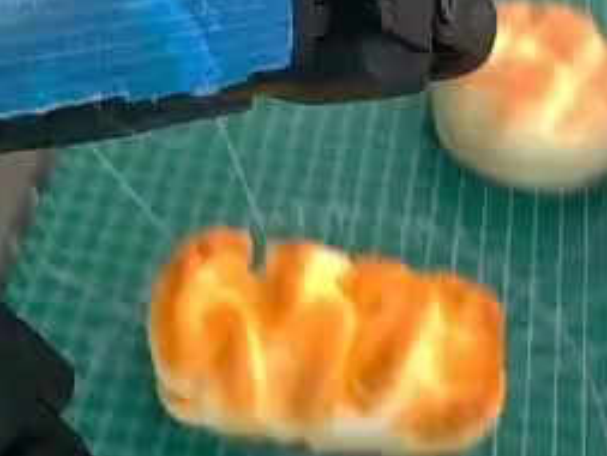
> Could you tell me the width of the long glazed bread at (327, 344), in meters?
Approx. 0.061 m
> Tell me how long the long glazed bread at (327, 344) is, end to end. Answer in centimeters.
Approx. 10.6 cm
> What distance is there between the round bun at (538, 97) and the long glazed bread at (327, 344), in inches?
Approx. 4.8 in
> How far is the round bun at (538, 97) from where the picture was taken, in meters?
Approx. 0.327 m
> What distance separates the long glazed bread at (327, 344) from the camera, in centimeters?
Approx. 27.1 cm
